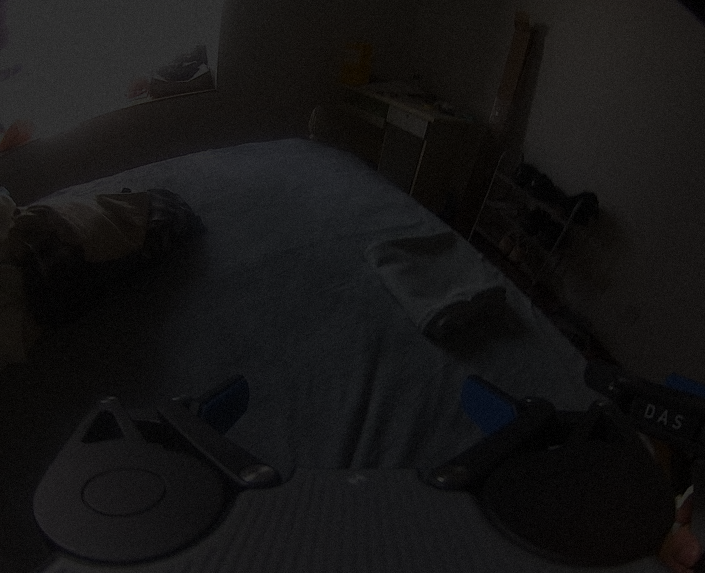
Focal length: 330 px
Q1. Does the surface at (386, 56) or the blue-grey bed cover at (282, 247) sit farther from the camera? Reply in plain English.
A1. I think the surface at (386, 56).

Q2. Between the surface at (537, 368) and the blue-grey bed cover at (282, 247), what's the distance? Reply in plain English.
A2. The distance is about 24.4 inches.

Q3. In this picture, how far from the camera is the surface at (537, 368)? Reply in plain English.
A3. Somewhere near 23.9 inches.

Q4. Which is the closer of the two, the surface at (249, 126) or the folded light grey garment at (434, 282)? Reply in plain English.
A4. The folded light grey garment at (434, 282) is closer.

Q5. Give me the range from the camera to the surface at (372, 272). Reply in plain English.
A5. Close to 28.4 inches.

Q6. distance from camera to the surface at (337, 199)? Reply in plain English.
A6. It's about 36.8 inches away.

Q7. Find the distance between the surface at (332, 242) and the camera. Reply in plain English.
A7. Depth: 30.5 inches.

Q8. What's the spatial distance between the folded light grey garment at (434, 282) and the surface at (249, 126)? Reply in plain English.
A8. Estimated: 64.9 inches.

